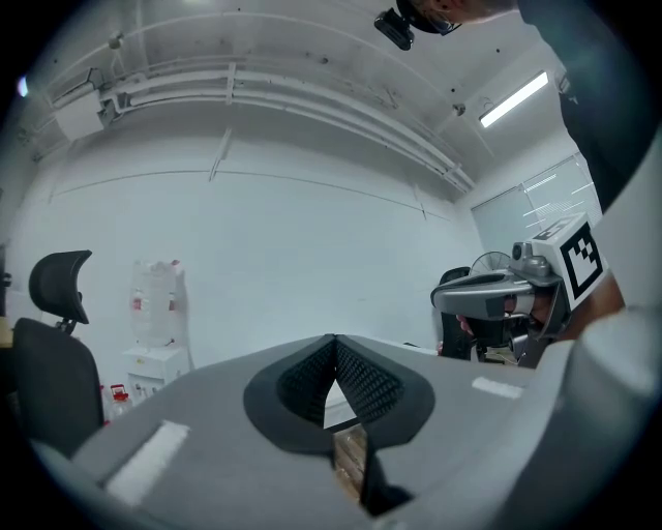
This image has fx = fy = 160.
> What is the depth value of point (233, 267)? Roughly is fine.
0.9 meters
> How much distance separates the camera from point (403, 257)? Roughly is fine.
1.5 meters
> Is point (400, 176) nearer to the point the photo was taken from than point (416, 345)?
Nope
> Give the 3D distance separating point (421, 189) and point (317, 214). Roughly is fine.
1.8 meters
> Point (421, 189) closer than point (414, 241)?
Nope
